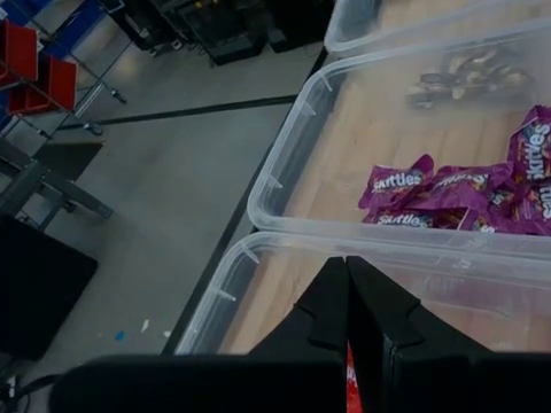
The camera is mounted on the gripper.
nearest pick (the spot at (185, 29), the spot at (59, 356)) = The spot at (59, 356)
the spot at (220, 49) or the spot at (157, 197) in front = The spot at (157, 197)
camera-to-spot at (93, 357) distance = 6 ft
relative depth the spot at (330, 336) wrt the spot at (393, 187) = -1 ft
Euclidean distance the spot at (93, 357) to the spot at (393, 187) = 6 ft
